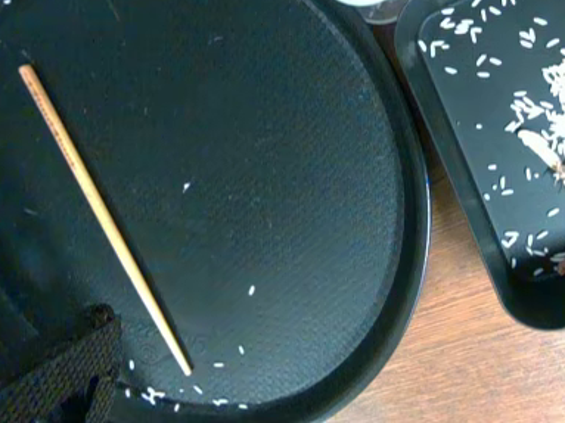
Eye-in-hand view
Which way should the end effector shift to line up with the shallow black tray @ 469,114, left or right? right
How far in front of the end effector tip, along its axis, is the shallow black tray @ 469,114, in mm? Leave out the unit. 186
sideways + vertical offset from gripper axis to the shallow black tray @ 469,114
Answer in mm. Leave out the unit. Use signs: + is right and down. (69, 20)
